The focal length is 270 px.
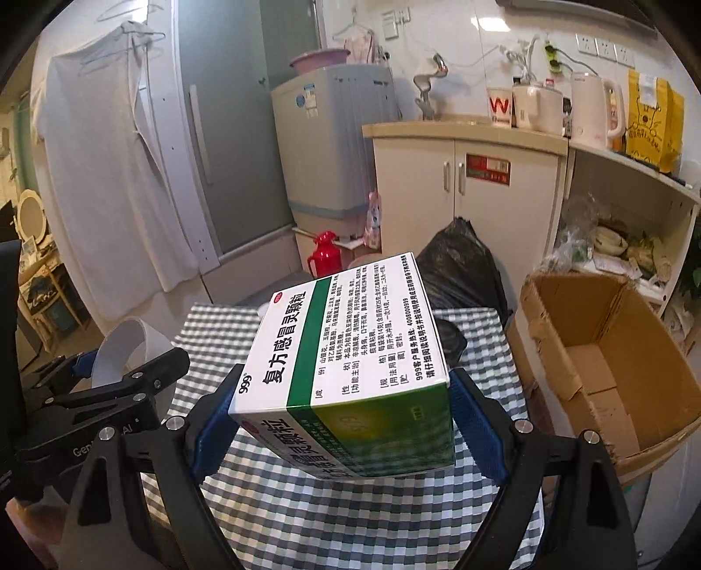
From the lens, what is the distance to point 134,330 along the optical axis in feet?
0.520

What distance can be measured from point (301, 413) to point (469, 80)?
1.336 m

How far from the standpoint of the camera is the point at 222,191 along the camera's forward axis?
1.160 meters

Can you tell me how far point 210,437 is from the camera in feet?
0.232

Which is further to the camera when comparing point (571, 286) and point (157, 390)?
point (571, 286)

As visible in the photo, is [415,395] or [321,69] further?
[321,69]

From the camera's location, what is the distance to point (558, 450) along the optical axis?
0.182 ft

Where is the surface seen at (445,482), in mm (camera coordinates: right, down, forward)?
(95, 186, 210)

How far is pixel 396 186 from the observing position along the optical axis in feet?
3.170

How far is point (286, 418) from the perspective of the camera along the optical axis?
84mm

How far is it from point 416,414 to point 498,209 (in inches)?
32.45

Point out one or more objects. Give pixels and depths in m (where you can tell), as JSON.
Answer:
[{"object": "cardboard box", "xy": [614, 364]}, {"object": "medicine box", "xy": [346, 342], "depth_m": 0.095}, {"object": "bench", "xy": [307, 504], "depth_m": 0.206}]

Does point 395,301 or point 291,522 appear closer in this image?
point 395,301

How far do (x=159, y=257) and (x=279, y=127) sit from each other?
0.829 m

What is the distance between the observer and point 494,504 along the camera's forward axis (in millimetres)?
46

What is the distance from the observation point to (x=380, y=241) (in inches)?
46.70

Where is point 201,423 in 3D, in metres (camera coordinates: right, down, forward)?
(-0.048, 0.042, 0.071)

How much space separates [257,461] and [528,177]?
86.4 cm
